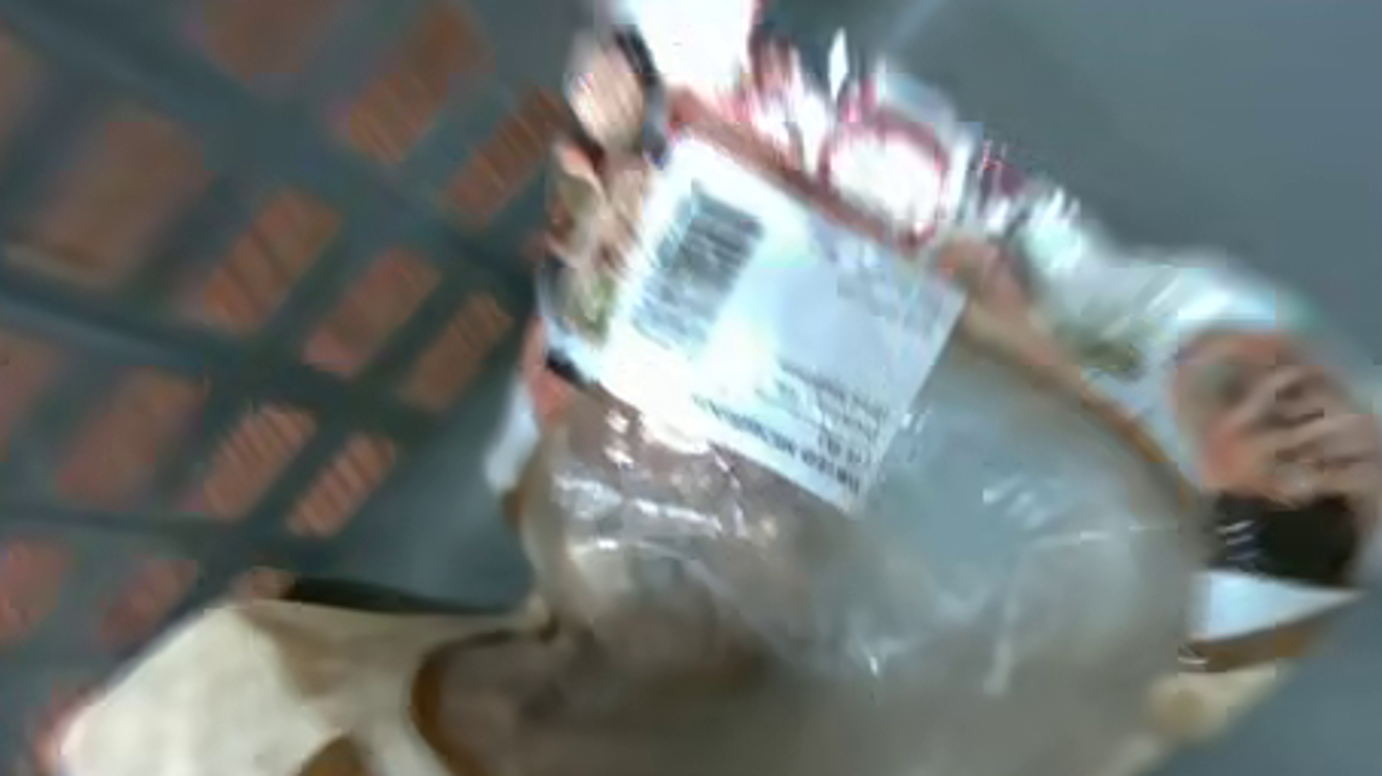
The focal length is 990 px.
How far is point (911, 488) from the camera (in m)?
0.146
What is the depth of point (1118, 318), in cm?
15.5
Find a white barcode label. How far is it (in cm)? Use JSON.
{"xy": [777, 336], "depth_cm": 14.4}
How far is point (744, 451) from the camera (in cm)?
15.0
